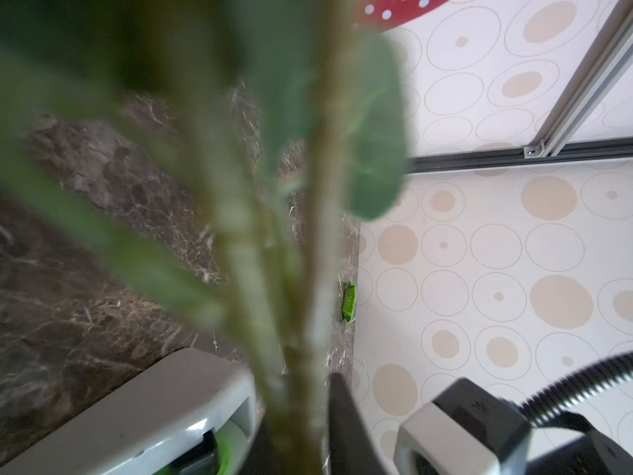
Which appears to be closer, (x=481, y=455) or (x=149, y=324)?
(x=481, y=455)

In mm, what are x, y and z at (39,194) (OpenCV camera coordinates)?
(-108, -16, 100)

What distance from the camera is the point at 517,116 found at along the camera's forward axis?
57.1 centimetres

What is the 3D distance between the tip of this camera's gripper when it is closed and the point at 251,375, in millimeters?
70

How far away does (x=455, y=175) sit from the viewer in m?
0.73

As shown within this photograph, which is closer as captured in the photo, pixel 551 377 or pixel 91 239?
pixel 91 239

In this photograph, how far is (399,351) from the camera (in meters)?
0.66

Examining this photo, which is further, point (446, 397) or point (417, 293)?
point (417, 293)

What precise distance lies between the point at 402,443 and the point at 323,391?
7.3 cm

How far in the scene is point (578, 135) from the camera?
1.989 feet

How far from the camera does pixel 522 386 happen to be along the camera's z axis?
570 mm

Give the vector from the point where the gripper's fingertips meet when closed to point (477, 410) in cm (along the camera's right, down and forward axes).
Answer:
(6.9, 1.6, 1.6)

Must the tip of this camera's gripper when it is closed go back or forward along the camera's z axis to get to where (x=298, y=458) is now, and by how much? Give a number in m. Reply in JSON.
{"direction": "back", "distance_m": 0.021}

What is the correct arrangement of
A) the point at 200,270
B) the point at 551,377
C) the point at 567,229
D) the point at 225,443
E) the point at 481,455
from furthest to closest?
1. the point at 567,229
2. the point at 551,377
3. the point at 200,270
4. the point at 225,443
5. the point at 481,455

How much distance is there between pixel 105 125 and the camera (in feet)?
0.40

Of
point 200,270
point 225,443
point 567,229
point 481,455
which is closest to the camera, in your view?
point 481,455

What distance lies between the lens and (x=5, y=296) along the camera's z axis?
0.09 meters

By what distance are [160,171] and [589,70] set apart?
26.16 inches

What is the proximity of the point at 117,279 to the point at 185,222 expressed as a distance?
5.1cm

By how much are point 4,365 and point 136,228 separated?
6.8cm

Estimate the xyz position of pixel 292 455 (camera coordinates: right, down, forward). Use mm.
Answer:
(-7, 57, 74)

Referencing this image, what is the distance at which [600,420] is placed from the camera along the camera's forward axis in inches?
20.47

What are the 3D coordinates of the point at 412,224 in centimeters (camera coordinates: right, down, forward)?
(25.9, -3.4, 72.8)

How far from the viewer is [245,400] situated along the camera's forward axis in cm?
14.5

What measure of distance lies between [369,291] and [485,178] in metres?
0.41

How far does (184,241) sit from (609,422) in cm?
79.4

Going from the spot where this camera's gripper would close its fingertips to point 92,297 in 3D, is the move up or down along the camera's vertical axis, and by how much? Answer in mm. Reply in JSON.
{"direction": "up", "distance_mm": 25}
